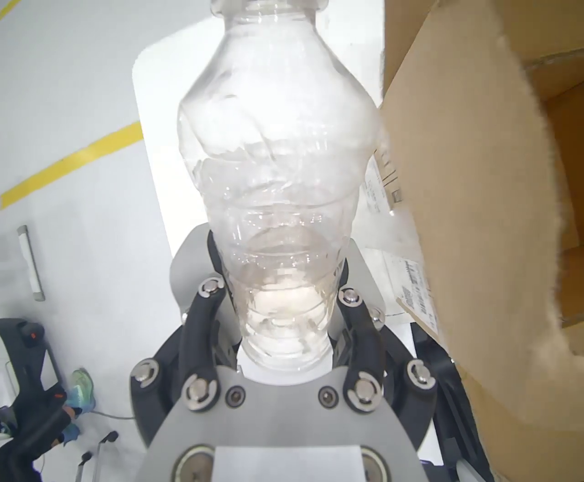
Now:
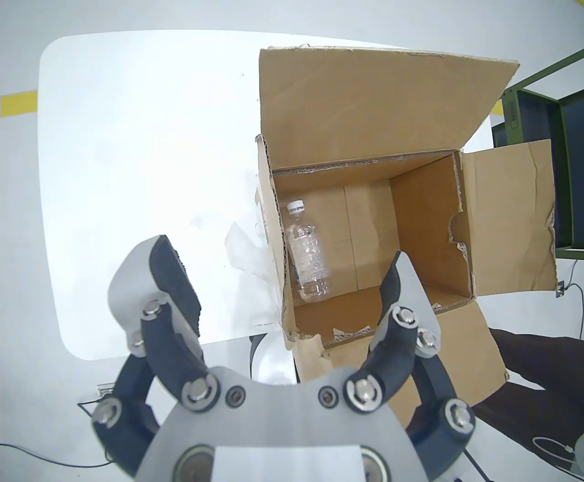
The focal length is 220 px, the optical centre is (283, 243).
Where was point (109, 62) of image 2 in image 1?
[192, 57]
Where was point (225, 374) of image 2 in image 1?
on the gripper
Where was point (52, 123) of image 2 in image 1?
[156, 133]
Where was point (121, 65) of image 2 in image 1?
[204, 57]
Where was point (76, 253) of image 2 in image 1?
hidden
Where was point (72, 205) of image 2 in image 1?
[185, 206]
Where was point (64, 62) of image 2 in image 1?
[153, 71]
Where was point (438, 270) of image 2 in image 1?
out of view
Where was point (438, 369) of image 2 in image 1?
on the gripper
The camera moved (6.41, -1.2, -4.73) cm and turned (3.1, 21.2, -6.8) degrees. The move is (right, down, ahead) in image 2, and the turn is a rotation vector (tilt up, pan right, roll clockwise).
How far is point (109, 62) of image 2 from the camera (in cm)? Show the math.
In image 1: (192, 57)
Lens distortion: too large to triangulate
Depth by eye ~ 35.9 cm
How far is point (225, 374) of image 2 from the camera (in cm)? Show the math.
In image 1: it moves with the camera, so can't triangulate
Depth by eye ~ 6.5 cm
